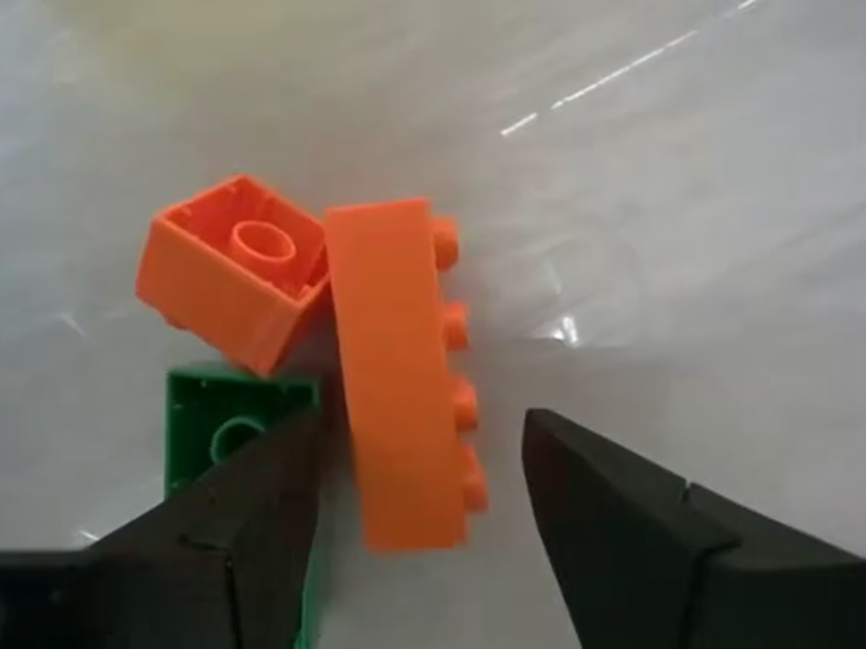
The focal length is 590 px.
**Which would a vertical shutter slit moving right-to-left across the frame expose first, the smaller orange brick at (x=233, y=271) or the long orange studded plastic brick at (x=403, y=375)?**
the long orange studded plastic brick

**From the camera's view, does putting your hand on the right side of the smaller orange brick at (x=233, y=271) and pushing move the smaller orange brick at (x=233, y=271) toward the long orange studded plastic brick at (x=403, y=375)?**
no

